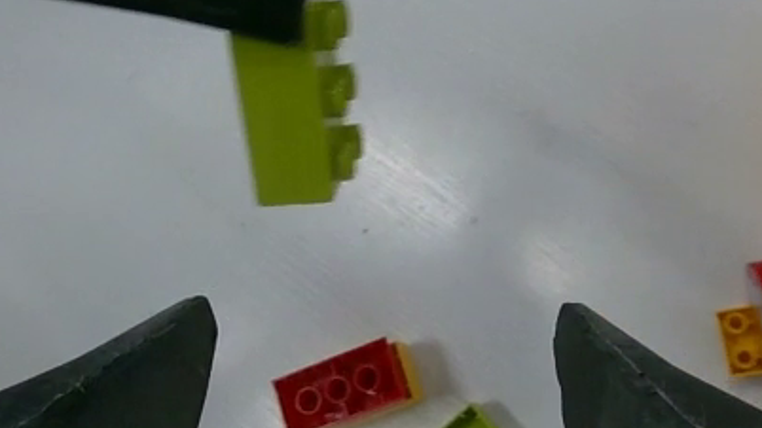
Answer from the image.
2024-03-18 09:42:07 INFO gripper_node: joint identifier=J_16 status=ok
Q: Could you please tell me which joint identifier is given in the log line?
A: The joint identifier given in the log line is J_16.
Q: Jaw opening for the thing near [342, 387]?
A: 3.1 centimeters.
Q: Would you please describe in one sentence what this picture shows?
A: The picture shows a few colourful toy building bricks on and above a pale, shiny surface, with dark gripper fingers at the lower left and lower right and another dark object at the top.
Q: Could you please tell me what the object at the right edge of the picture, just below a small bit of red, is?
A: It is a yellow-orange toy building brick, partly cut off by the edge of the picture.
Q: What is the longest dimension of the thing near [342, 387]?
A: 6.6 centimeters.
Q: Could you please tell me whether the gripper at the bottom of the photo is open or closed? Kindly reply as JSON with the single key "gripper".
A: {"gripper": "open"}
